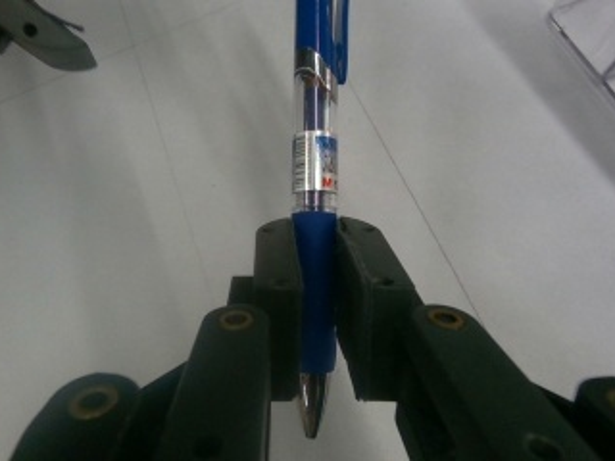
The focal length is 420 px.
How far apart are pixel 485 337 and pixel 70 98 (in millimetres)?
224

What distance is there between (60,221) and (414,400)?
180mm

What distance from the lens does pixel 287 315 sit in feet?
0.24

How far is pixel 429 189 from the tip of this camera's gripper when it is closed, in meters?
0.08

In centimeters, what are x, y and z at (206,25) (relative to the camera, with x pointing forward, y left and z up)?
(21.5, 5.3, 10.8)

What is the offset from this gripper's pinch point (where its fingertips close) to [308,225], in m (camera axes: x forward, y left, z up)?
(-0.021, 0.001, 0.007)

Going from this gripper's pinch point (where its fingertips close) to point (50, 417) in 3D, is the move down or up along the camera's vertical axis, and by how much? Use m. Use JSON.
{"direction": "down", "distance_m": 0.017}

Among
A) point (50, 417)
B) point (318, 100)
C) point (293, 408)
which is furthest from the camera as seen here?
point (293, 408)

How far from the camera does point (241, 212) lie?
0.18 m

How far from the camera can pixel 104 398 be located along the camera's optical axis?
5.3 cm

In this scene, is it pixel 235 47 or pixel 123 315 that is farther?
pixel 235 47

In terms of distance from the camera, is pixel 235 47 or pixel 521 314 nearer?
pixel 521 314

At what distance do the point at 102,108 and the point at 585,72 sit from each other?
0.22 meters

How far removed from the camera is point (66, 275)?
17.8cm

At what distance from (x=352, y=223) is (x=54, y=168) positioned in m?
0.17

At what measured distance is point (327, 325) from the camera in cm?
9.3

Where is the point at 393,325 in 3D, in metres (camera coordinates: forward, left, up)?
(0.074, -0.015, -0.017)

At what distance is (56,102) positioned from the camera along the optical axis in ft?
0.69

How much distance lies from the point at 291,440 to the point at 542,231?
0.12m

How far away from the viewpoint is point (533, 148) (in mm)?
177

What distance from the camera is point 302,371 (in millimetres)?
93

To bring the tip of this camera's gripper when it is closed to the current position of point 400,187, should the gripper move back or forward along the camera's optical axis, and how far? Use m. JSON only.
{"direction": "forward", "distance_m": 0.064}

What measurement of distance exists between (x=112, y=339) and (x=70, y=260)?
43 mm

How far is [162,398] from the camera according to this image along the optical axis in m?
0.06

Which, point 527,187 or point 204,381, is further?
point 527,187

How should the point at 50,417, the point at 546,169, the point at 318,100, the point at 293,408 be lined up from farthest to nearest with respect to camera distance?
the point at 546,169, the point at 293,408, the point at 318,100, the point at 50,417

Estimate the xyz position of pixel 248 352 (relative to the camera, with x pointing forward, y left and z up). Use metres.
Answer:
(0.060, 0.009, -0.018)
